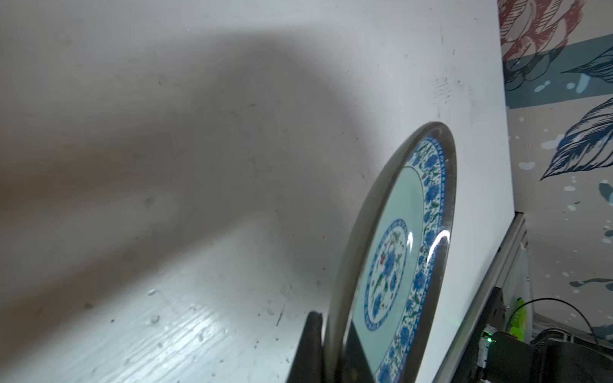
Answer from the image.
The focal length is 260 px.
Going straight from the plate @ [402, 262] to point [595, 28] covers 19.9 inches.
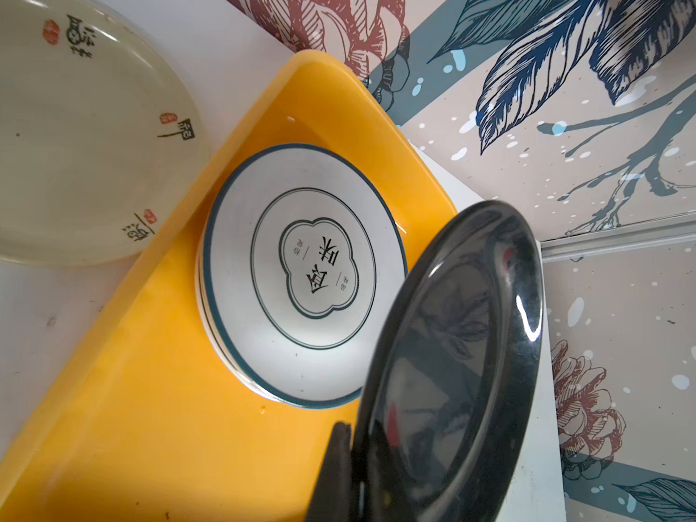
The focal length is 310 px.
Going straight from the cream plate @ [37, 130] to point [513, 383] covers 11.8 inches.
